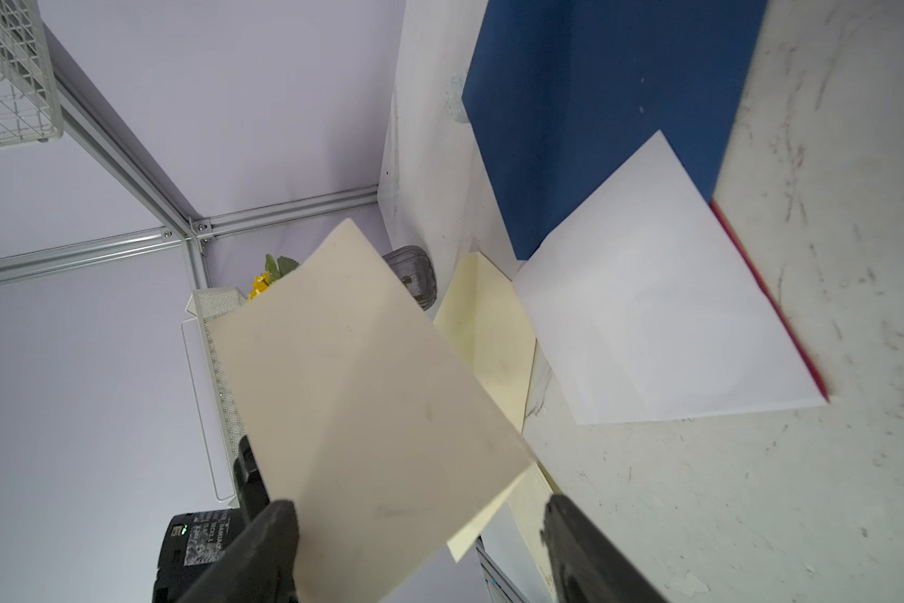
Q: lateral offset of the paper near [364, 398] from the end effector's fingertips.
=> left by 1.9 cm
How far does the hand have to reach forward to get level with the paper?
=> roughly 3.6 cm
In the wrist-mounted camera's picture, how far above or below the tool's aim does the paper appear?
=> up by 0.7 cm
